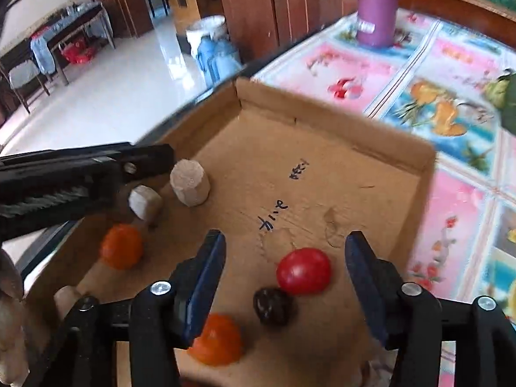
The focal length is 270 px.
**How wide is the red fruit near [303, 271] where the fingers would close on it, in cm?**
Just about 3.2 cm.

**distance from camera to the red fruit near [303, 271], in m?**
0.144 m or so.

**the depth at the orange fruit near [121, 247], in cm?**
16.0 cm, roughly.

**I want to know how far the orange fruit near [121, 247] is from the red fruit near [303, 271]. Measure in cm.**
Roughly 12.8 cm in a straight line.

